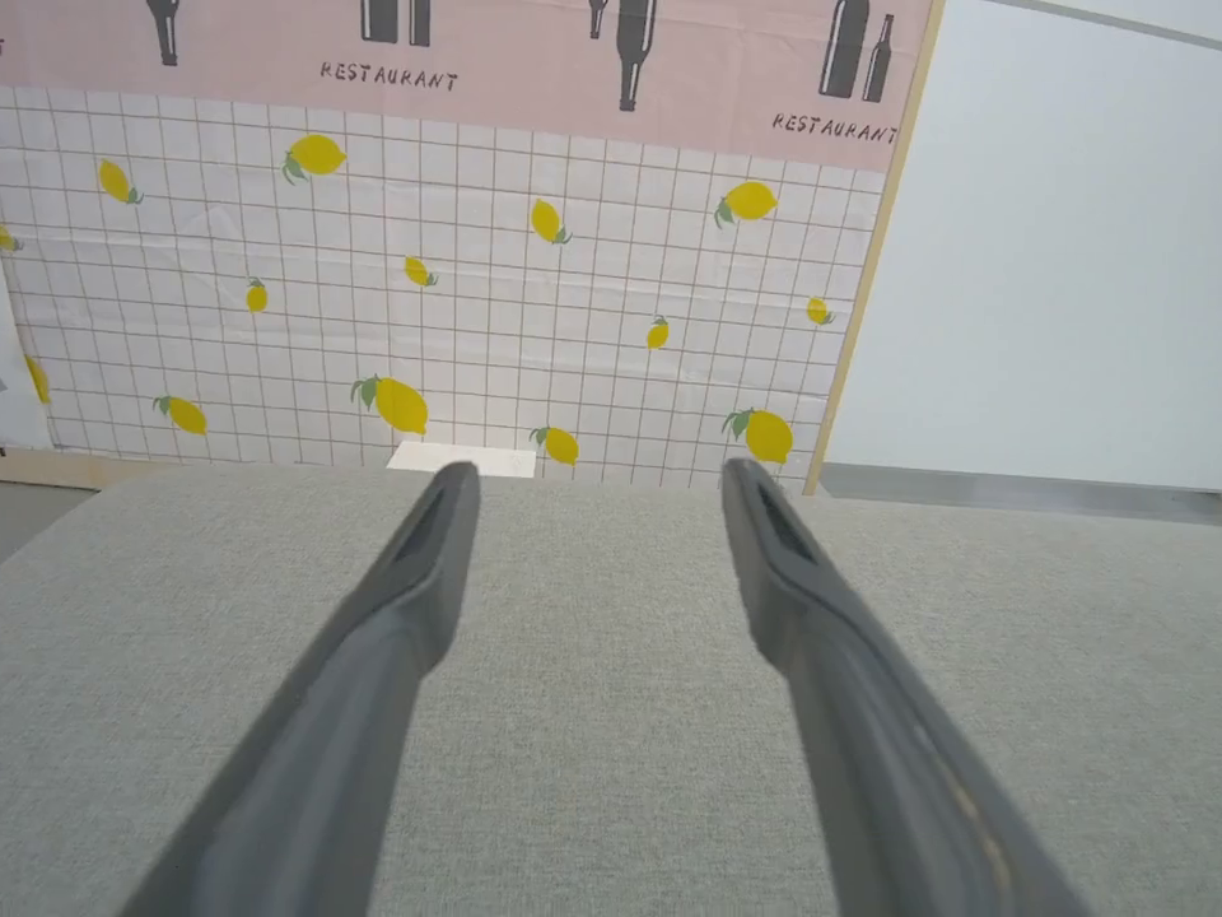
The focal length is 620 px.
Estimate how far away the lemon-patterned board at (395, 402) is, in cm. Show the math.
Physical size ≈ 11.7 cm
Edge pixels: (362, 380), (426, 424)
Size in pixels = sqrt((426 - 362)^2 + (424 - 380)^2) = 78 px
Depth = focal length * physical size / size in pixels = 620 * 11.7 / 78 = 93.0 cm
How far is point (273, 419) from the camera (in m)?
0.97
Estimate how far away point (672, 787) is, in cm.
24.4
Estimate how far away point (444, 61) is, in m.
0.77
